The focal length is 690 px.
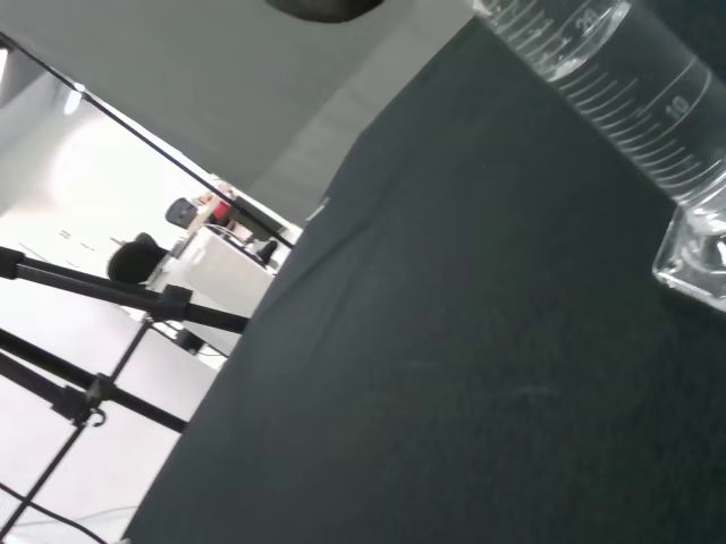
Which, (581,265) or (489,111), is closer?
(581,265)

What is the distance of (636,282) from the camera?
20.9 cm

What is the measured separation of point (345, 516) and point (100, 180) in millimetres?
7061

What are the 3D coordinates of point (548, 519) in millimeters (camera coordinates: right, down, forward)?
(46, 63, 177)

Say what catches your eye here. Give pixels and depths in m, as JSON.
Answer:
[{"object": "cylinder", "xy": [619, 86], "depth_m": 0.156}]

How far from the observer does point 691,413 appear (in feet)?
0.53

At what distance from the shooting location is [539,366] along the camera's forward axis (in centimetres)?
22.3

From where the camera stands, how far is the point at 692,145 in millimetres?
161

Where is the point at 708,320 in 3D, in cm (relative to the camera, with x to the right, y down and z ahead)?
(8.5, 1.2, 17.4)

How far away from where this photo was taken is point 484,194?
1.208 feet

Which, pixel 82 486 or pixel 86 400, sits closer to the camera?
pixel 86 400

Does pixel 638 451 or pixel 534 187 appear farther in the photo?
pixel 534 187

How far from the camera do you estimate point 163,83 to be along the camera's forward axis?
2134 millimetres

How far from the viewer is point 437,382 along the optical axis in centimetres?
27.4

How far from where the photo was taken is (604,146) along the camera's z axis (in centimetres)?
28.6

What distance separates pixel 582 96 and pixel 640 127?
0.049ft

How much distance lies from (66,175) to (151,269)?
432.2 centimetres

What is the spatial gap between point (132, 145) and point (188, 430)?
21.765ft
